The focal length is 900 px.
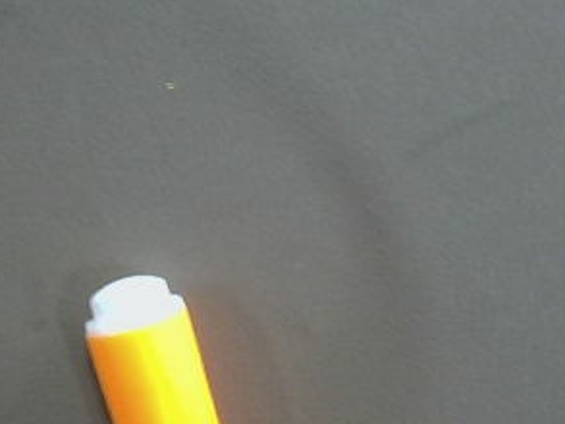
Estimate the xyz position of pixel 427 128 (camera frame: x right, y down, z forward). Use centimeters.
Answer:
(2.3, -1.3, 14.5)

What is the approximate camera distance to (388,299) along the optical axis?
0.477ft

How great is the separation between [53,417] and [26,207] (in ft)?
0.113

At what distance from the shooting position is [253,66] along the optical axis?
5.61 inches

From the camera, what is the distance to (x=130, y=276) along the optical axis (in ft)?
0.467

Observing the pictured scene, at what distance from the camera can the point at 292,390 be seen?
0.475 ft

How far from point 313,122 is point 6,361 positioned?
0.062 metres

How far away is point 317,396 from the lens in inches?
5.72

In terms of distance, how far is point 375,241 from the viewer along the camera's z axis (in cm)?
14.5

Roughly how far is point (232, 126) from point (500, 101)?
42 mm

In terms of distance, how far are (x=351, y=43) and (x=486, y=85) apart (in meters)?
0.022

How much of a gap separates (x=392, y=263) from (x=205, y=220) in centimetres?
3.1

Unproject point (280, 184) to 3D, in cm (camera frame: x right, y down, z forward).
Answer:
(0.0, -0.4, 14.3)

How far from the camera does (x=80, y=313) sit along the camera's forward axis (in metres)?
0.142

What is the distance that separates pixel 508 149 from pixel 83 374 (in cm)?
7.7

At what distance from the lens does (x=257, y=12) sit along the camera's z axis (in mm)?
142

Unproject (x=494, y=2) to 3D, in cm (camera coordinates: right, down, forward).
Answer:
(3.3, -3.3, 14.5)

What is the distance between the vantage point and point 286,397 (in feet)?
0.475
